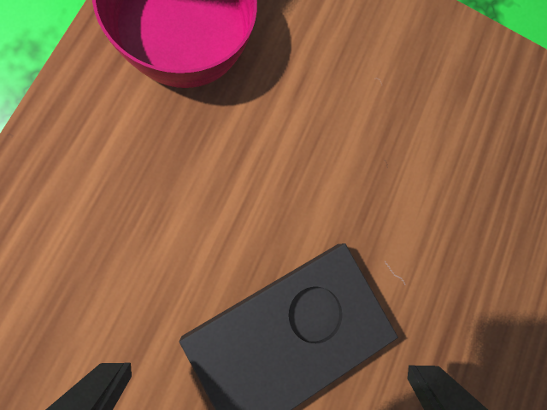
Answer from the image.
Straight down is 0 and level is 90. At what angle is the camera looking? 12°
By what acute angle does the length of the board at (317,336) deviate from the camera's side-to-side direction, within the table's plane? 29°
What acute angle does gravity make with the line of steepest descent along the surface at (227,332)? 90°
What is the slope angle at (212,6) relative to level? 0°
